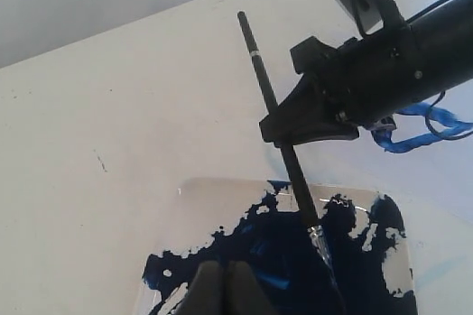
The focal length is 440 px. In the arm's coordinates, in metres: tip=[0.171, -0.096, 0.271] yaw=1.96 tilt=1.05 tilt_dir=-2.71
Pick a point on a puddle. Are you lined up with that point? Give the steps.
Puddle: pixel (293, 277)
Spot straight below the gripper: below the image
Gap right in the image ≈ 0.048 m
Gap up in the image ≈ 0.141 m
Image right, in the arm's axes = (cos(yaw), sin(yaw)) = (cos(1.96), sin(1.96)) = (-0.379, 0.925)
Image up, in the arm's axes = (-sin(yaw), cos(yaw)) = (-0.925, -0.379)
Move = gap right × image right + gap up × image up = 0.048 × (-0.379, 0.925) + 0.141 × (-0.925, -0.379) = (-0.149, -0.009) m
Goal = tip + move = (0.171, -0.096) + (-0.149, -0.009) = (0.022, -0.105) m
Distance to move = √((-0.149)² + (-0.009)²) = 0.149 m
Lined up (within 0.02 m)? 0.149 ≥ 0.02, so no
